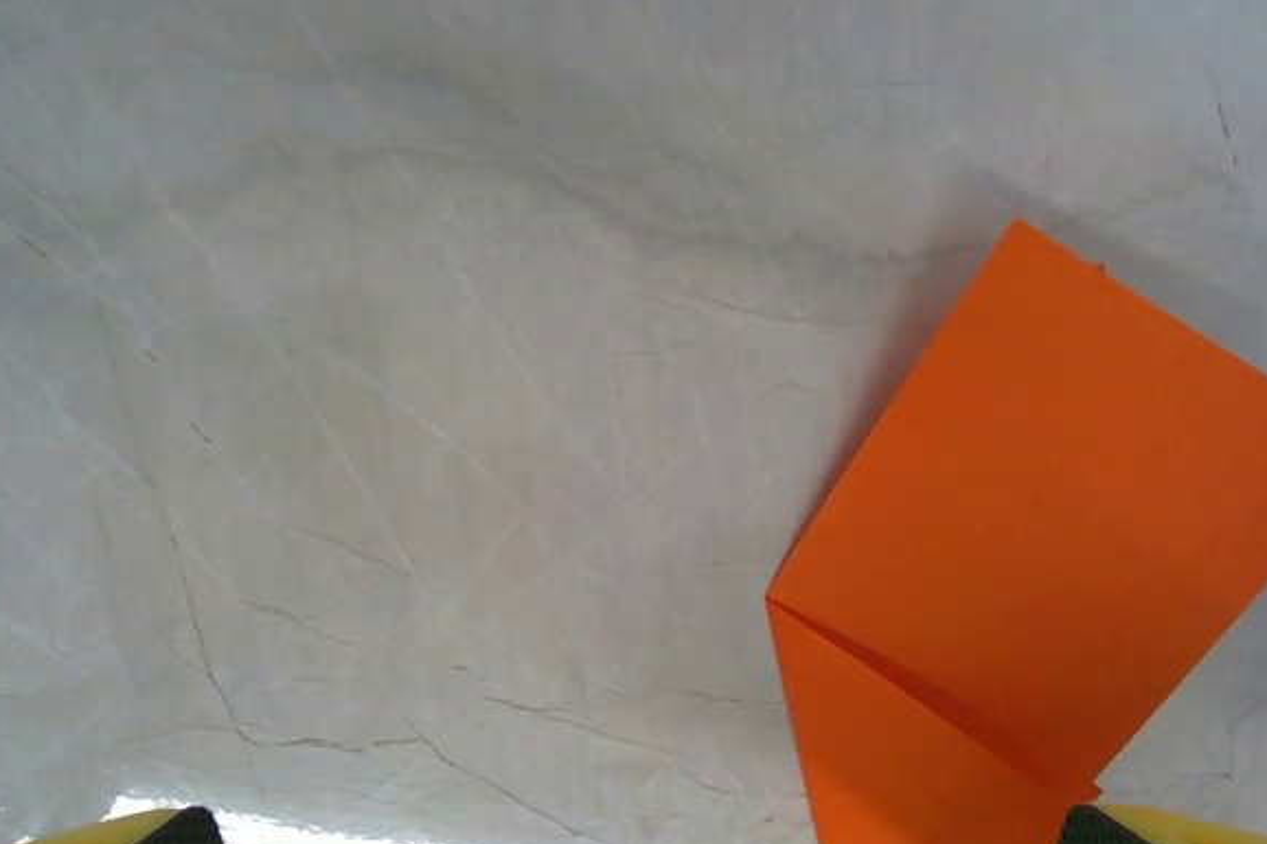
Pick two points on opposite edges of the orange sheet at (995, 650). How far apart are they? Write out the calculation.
Actual size ~ 9.5 cm
Edges: (810, 524), (1127, 740)
Size in pixels = sqrt((1127 - 810)**2 + (740 - 524)**2) = 384 px
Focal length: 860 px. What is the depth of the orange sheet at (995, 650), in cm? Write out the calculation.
Distance from the camera = focal length * actual size / size in pixels = 860 * 9.5 / 384 = 21.3 cm
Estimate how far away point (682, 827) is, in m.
0.21
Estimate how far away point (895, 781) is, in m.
0.22
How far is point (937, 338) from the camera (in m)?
0.20
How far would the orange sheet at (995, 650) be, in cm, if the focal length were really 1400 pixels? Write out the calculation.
Distance from the camera = focal length * actual size / size in pixels = 1400 * 9.5 / 384 = 34.6 cm
